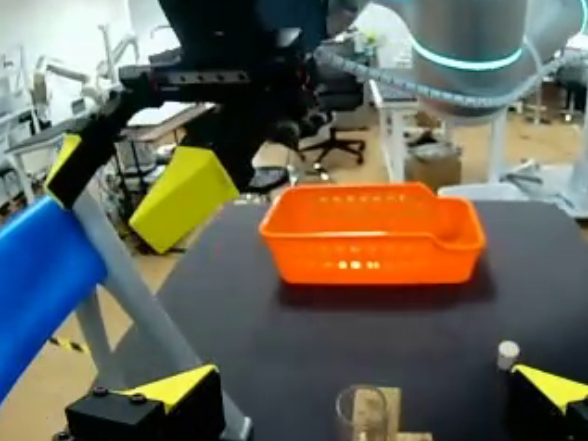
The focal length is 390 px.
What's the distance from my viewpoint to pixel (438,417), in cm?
approx. 32.5 centimeters
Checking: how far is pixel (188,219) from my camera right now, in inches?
approx. 5.9 inches
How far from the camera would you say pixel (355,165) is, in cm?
approx. 304.7 centimeters
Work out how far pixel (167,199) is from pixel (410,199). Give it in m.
approx. 0.504 meters
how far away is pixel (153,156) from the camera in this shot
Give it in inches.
approx. 118.1 inches
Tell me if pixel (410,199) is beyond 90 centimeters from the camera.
no
